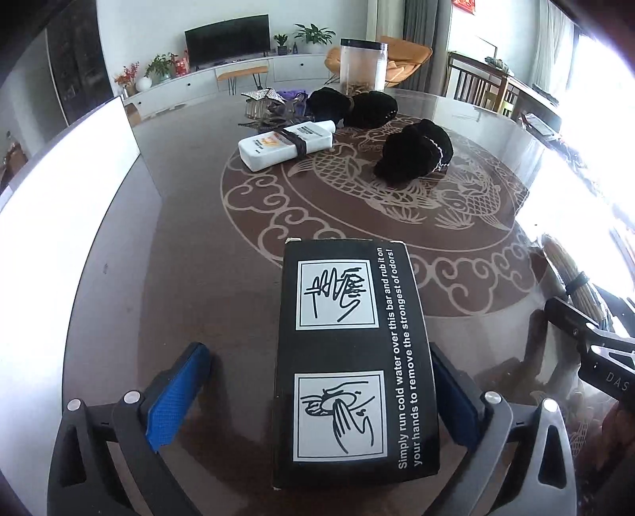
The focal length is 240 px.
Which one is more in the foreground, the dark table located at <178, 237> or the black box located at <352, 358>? black box
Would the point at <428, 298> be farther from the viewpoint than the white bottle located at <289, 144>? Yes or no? No.
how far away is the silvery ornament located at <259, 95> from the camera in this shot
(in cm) 20.2
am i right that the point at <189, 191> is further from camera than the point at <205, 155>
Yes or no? No.
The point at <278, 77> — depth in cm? 195.7
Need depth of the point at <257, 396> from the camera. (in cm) 10.4
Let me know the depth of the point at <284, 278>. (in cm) 9.9
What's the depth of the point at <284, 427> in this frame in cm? 6.8
